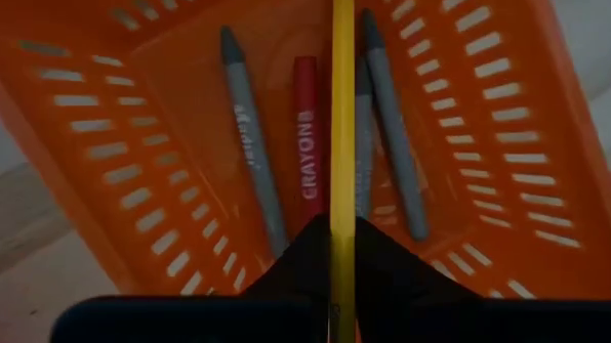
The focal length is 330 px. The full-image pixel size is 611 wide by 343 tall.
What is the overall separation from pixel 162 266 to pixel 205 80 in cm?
6.7

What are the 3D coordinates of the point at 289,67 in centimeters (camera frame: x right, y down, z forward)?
(-0.6, -3.8, 12.2)

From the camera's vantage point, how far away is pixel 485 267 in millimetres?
120

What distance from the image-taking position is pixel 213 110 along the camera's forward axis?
12.1 centimetres

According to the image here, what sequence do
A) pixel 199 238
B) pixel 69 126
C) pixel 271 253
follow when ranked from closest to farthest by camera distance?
1. pixel 69 126
2. pixel 199 238
3. pixel 271 253

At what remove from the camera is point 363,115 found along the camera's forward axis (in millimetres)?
121

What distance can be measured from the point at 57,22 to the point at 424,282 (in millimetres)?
111

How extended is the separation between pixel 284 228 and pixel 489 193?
7.5cm

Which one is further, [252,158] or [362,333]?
[252,158]

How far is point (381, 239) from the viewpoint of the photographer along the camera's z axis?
8.6 cm

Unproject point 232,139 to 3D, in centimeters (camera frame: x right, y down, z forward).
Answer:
(-2.7, -1.2, 12.3)

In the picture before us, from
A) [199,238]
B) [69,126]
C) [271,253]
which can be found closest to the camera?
[69,126]

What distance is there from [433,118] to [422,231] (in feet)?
0.143

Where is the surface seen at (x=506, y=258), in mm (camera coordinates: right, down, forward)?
(72, 31, 115)

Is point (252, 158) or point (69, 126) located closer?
point (69, 126)

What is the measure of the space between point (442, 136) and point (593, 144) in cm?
4.9

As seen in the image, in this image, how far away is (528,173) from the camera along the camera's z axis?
0.318ft

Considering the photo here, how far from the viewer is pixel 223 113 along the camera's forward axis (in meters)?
0.122

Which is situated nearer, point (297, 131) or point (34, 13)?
point (34, 13)

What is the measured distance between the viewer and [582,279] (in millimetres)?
94

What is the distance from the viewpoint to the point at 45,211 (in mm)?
123

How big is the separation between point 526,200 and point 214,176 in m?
0.106

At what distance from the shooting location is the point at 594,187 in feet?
0.265
